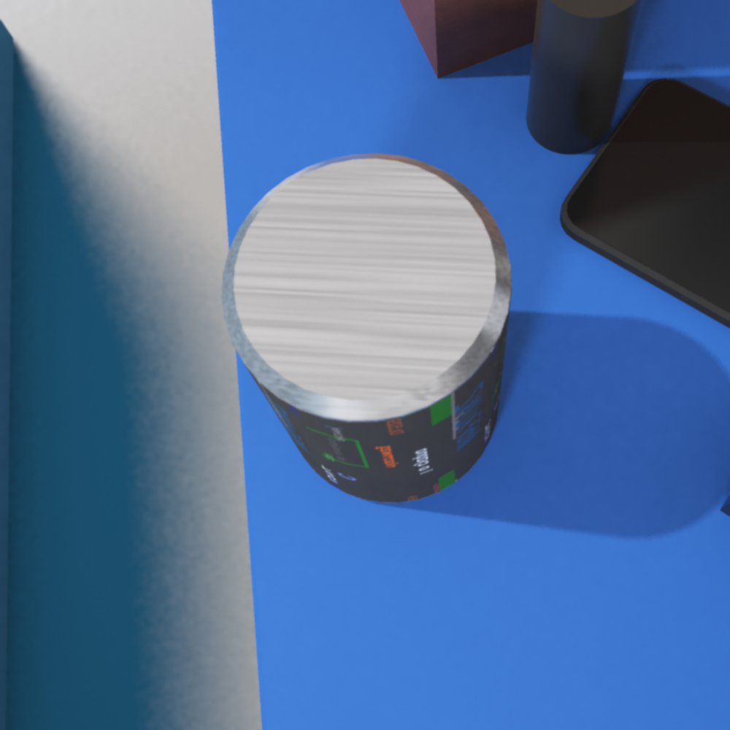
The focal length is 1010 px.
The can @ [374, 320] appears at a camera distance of 24.8cm.
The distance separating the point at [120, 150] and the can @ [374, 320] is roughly 93.4cm.
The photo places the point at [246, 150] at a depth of 39.5cm.
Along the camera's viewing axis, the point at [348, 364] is 24.4cm out.
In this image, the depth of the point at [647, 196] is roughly 36.3cm.
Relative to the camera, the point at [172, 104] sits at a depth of 112.4cm.
